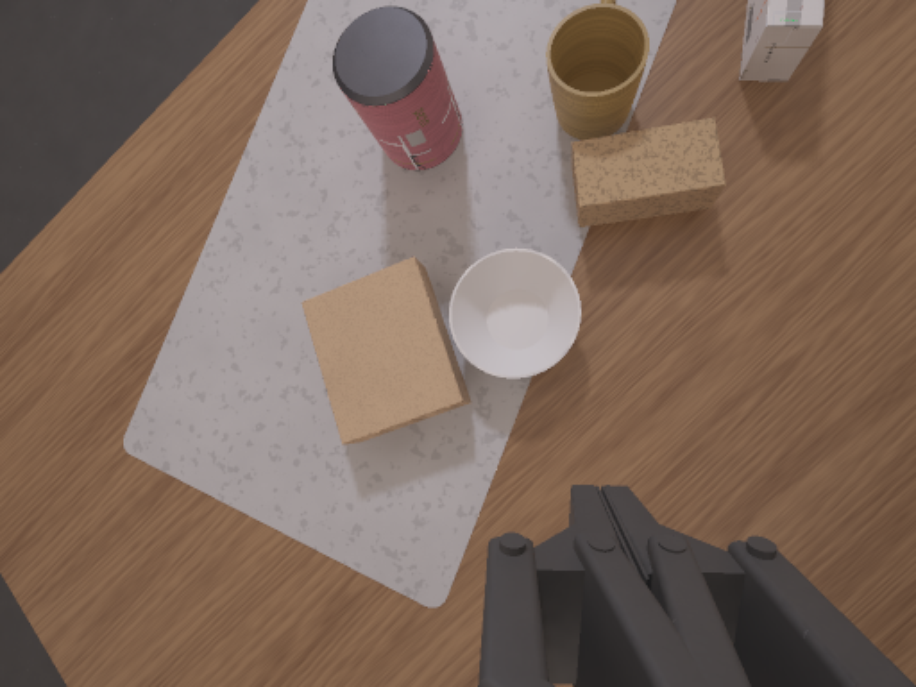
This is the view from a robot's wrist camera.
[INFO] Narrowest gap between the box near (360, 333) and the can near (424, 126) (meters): 0.087
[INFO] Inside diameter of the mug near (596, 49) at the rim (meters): 0.064
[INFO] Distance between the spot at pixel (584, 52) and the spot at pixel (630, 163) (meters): 0.108
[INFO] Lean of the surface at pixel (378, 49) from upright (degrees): 90
